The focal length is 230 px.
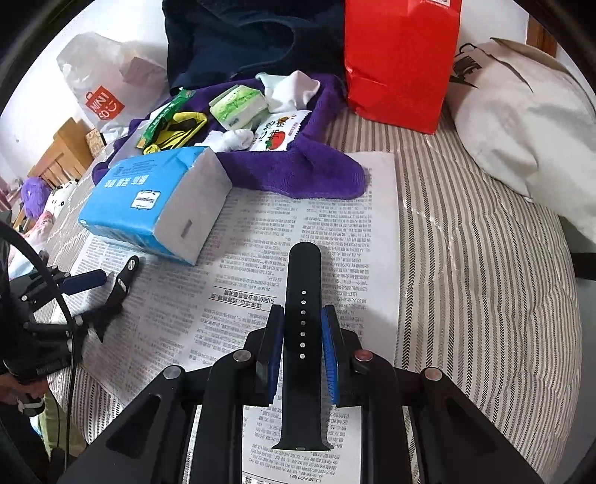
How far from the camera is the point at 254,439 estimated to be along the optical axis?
0.101 metres

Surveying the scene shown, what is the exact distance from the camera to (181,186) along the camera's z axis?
0.455ft

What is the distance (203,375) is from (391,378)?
6.7 centimetres

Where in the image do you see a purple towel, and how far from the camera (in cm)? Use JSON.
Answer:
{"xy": [298, 171], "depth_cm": 16.9}

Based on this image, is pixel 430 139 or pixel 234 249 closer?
pixel 234 249

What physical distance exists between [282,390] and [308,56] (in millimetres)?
359

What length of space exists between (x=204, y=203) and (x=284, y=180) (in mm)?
67

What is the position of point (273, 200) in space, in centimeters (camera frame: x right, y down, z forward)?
(-2.5, -4.5, 19.0)

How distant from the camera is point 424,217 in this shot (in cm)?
16.6

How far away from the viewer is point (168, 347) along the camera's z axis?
136 millimetres

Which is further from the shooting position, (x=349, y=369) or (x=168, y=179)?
(x=168, y=179)

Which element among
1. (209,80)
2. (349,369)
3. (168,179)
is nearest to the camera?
(349,369)

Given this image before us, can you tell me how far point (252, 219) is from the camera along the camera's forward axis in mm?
184

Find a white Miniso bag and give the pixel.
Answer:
(104, 100)

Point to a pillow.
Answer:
(522, 123)

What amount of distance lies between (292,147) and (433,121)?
18.0cm

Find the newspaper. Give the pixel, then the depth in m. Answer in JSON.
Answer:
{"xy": [335, 231], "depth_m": 0.168}

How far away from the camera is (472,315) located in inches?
4.84

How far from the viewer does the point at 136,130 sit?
26.4cm

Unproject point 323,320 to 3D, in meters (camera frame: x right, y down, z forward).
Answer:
(0.011, 0.034, 0.111)

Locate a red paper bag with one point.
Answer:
(398, 60)

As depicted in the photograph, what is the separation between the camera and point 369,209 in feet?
0.555

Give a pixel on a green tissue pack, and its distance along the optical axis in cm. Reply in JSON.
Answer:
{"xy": [238, 104], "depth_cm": 19.8}
